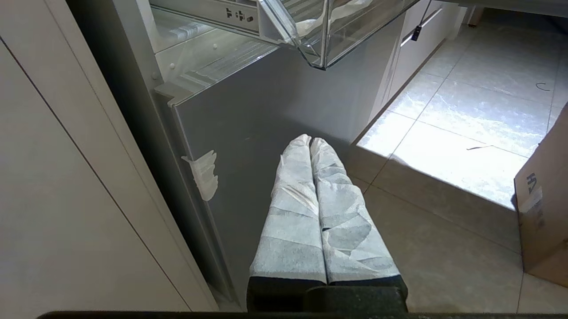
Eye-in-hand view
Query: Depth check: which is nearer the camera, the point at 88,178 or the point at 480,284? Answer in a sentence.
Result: Pretty sure it's the point at 88,178.
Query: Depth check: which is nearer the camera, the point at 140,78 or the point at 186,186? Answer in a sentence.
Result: Pretty sure it's the point at 140,78.
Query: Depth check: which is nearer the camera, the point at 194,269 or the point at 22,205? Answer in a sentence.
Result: Pretty sure it's the point at 22,205.
